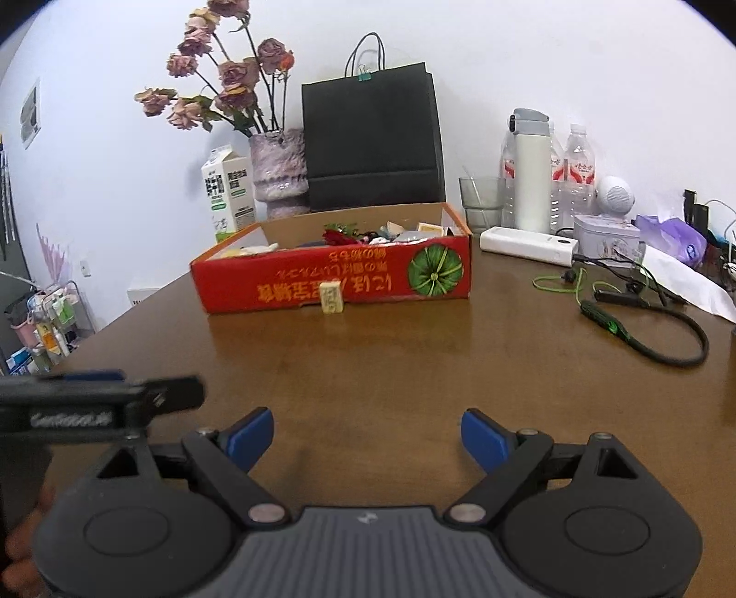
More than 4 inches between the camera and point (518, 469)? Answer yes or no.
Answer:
No
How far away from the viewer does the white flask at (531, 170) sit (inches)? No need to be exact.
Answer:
18 inches
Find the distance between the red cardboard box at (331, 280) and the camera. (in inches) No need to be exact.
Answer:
14 inches
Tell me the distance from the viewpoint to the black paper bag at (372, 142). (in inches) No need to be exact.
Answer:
21 inches
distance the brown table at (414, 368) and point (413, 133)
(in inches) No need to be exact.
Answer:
17 inches
